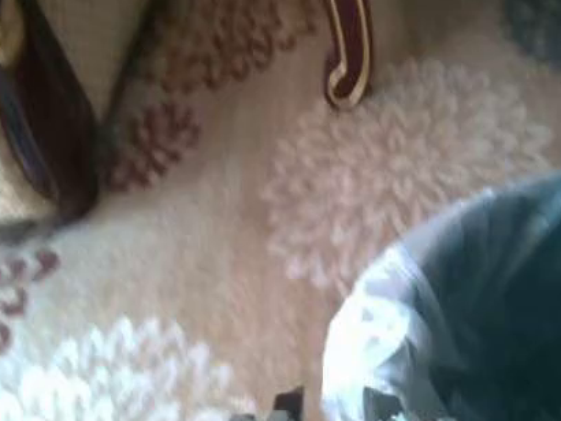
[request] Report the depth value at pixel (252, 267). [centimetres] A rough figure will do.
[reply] 66cm.
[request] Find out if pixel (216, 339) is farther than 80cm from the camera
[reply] No.
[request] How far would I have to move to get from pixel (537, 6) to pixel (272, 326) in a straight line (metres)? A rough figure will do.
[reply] 0.69m.
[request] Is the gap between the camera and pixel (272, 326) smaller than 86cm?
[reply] Yes.
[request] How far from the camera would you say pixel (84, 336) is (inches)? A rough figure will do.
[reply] 26in.
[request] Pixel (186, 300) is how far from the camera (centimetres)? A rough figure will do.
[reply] 65cm.
